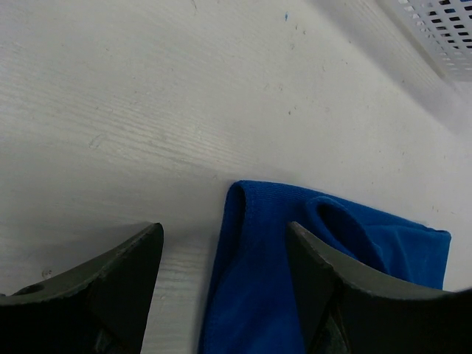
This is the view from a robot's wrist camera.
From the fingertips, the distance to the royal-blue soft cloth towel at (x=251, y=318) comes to eighty millimetres.
